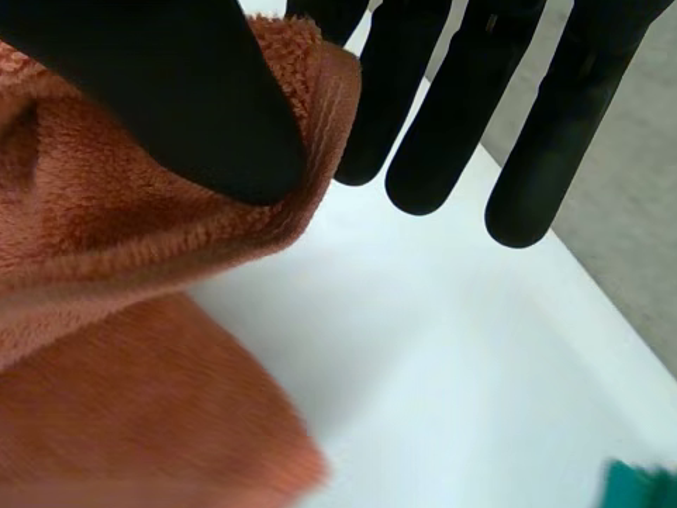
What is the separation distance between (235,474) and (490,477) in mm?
154

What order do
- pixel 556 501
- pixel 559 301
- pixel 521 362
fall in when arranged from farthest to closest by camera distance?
pixel 559 301, pixel 521 362, pixel 556 501

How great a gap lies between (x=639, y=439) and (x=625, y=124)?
30.9cm

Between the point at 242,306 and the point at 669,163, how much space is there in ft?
1.578

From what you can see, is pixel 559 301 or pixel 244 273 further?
pixel 559 301

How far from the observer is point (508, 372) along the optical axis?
36.3cm

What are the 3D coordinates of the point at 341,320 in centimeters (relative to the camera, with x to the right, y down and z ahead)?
(0.2, 3.4, 29.0)

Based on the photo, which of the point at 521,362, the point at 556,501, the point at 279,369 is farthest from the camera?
the point at 521,362

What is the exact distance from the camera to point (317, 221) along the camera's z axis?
330 mm

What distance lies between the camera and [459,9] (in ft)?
2.056

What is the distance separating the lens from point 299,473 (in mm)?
214

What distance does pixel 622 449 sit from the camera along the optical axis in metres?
0.399

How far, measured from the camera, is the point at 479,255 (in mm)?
446

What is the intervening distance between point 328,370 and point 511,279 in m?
0.247

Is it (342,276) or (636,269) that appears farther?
(636,269)

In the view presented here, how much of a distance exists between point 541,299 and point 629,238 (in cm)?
17.4

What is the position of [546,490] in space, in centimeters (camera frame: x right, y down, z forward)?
(11.6, 13.2, 31.2)

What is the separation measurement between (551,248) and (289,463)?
1.452ft

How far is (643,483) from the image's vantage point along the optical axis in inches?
13.88

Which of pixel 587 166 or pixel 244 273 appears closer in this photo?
pixel 244 273

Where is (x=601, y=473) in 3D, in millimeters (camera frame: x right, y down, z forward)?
(170, 142, 360)

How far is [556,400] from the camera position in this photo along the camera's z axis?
1.252 feet

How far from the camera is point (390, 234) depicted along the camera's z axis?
0.374 m
